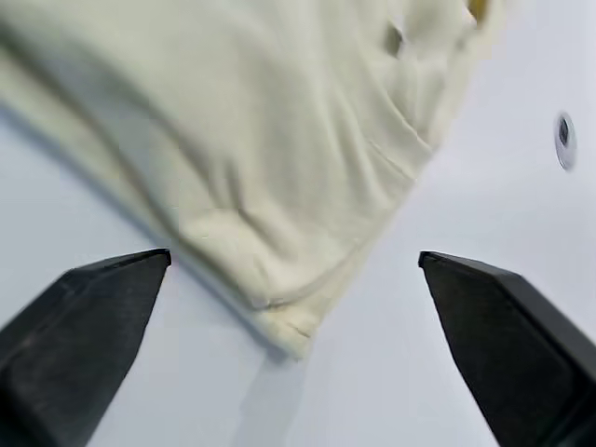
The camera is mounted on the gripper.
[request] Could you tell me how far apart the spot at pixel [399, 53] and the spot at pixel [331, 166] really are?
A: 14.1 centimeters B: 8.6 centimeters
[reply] B
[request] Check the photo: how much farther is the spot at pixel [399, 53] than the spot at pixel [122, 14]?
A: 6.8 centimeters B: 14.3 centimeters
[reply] A
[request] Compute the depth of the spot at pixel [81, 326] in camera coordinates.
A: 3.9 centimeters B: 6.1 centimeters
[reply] B
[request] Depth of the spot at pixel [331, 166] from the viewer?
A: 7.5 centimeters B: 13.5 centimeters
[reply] B
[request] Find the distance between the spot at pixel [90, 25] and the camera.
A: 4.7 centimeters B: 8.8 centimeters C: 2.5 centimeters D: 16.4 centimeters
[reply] B
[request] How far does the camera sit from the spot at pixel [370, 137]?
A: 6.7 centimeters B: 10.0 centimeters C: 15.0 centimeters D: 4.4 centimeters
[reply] C
